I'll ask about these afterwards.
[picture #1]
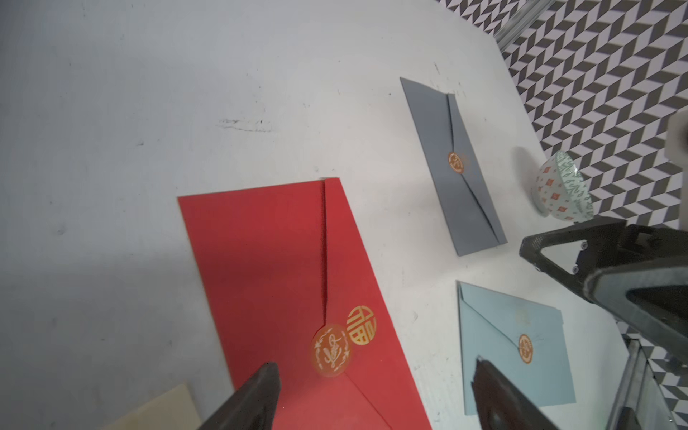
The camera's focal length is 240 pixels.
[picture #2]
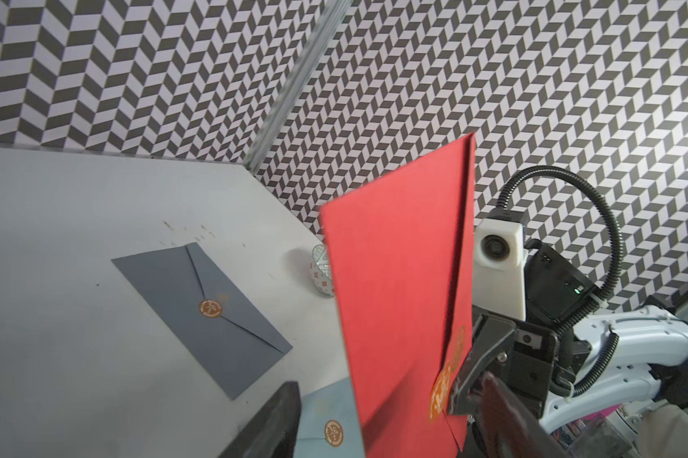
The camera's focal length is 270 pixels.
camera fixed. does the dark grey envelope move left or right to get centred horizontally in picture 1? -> Left
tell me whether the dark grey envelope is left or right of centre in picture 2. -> Left
